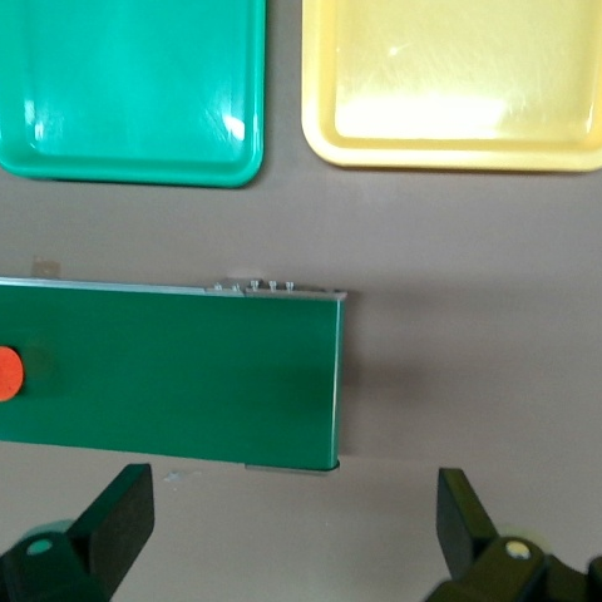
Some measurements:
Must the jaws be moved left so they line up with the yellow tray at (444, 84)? Nope
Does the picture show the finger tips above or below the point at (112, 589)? Above
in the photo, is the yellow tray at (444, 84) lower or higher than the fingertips Higher
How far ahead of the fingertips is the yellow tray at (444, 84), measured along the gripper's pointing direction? 26.9 cm
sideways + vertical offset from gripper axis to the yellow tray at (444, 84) Right by 10.8 cm and up by 21.4 cm
